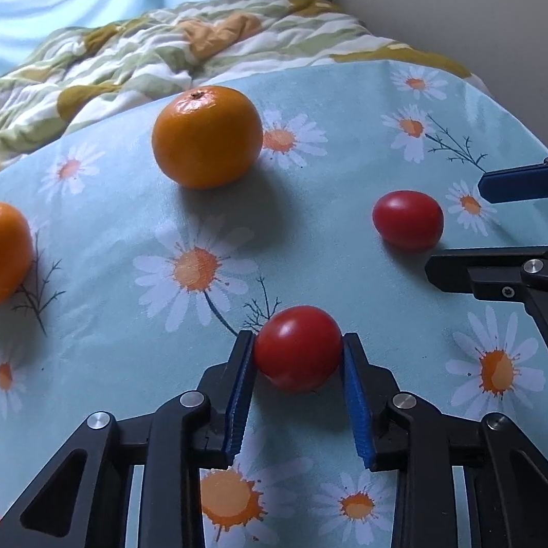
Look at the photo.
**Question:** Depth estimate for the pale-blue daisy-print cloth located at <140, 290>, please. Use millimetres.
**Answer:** Somewhere near 136 millimetres.

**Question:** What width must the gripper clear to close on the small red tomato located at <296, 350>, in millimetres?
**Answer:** About 31 millimetres.

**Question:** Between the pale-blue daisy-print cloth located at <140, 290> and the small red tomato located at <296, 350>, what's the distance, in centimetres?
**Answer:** Looks like 8.3 centimetres.

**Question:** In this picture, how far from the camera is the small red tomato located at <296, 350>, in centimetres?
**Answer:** I'd say 10.3 centimetres.

